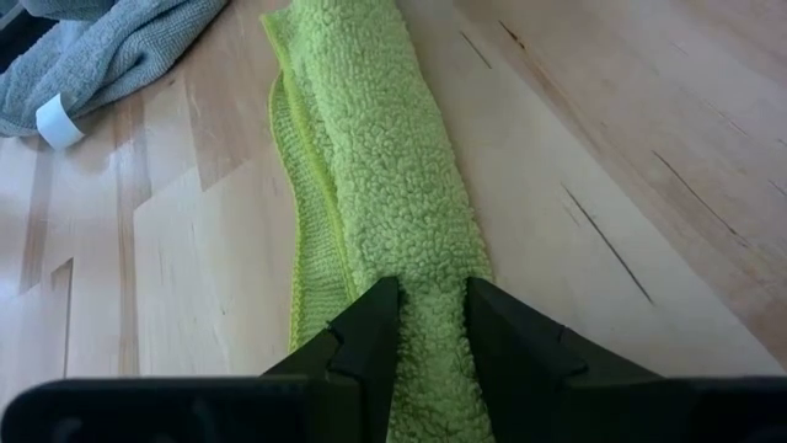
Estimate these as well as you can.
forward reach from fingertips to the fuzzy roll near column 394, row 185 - 0.6 cm
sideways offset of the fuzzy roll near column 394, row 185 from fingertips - Left 1.1 cm
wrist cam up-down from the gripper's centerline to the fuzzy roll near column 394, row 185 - Up 2.9 cm
